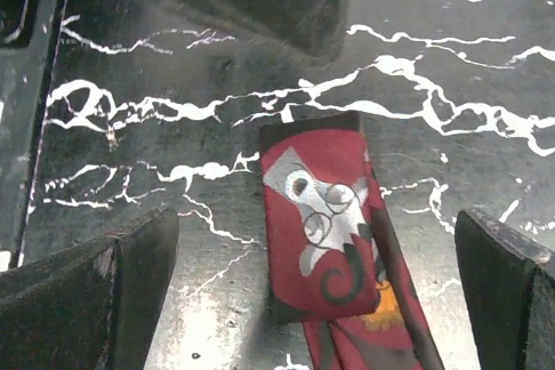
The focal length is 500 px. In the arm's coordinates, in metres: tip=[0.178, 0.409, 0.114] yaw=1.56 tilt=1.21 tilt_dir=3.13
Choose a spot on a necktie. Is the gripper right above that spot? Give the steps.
Necktie: at (344, 290)
Going straight down, the gripper lands at: (317, 244)
Offset right in the picture ≈ 0.010 m
Offset up in the picture ≈ -0.018 m
Picture right, in the arm's axes = (cos(yaw), sin(yaw)) = (cos(1.56), sin(1.56)) = (0.011, 1.000)
Picture up, in the arm's axes = (-sin(yaw), cos(yaw)) = (-1.000, 0.011)
Move = offset right · picture right + offset up · picture up = 0.010 · (0.011, 1.000) + (-0.018) · (-1.000, 0.011) = (0.018, 0.010) m
New position = tip + move = (0.178, 0.409) + (0.018, 0.010) = (0.196, 0.419) m
Length of the move = √(0.018² + 0.010²) = 0.021 m
Lined up (within 0.02 m)? 0.021 ≥ 0.02, so no
